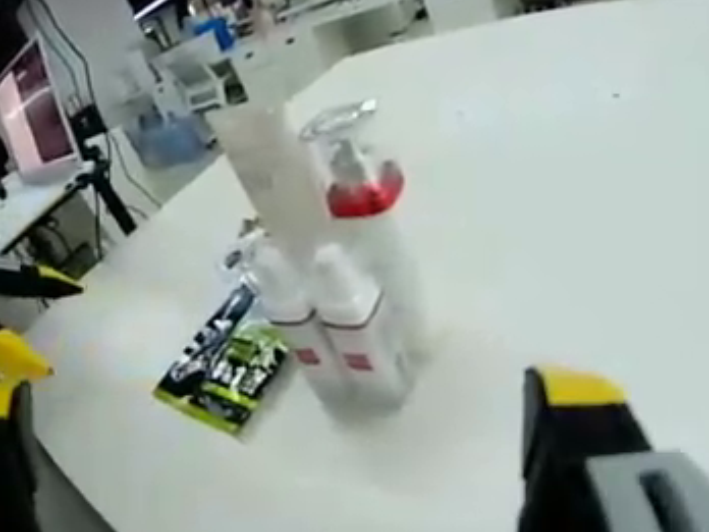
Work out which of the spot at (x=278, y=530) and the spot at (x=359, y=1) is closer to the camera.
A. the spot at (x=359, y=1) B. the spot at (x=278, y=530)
B
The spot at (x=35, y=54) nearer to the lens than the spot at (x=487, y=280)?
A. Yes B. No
B
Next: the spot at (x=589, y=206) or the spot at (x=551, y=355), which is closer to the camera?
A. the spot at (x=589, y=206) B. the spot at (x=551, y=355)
B
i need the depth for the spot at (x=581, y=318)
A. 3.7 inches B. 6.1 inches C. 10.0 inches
C
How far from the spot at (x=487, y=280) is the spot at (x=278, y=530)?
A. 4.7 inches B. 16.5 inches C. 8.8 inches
C
